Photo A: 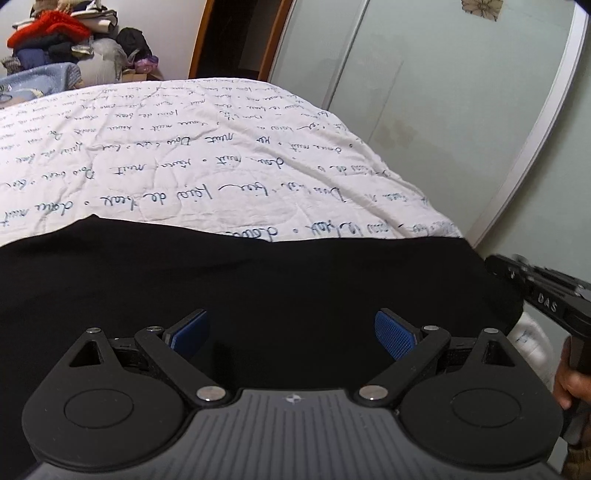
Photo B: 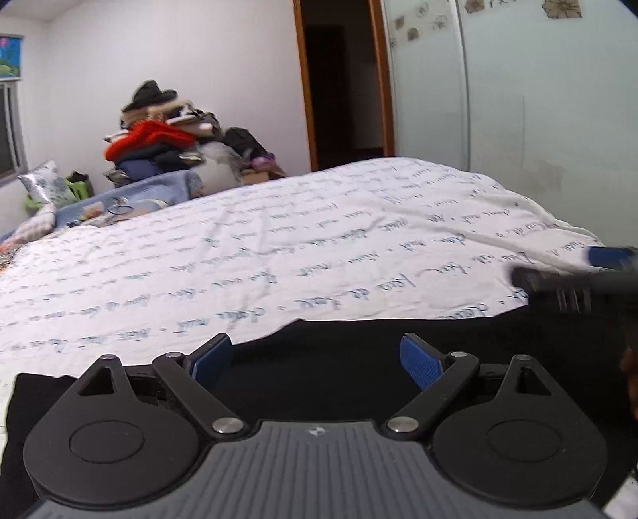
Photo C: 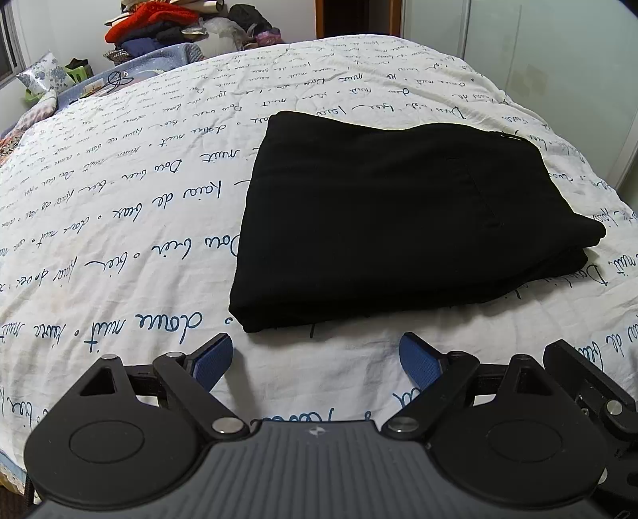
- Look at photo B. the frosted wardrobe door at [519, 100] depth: 608 mm
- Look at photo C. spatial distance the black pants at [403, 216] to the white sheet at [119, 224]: 240 mm
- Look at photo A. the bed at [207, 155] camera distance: 325 mm
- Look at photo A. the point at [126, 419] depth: 43 mm
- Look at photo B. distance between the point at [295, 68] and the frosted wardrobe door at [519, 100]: 2347 mm
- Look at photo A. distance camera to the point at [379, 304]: 221 mm
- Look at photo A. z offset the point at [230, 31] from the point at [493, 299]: 2402 mm
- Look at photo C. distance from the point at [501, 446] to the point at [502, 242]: 144 mm
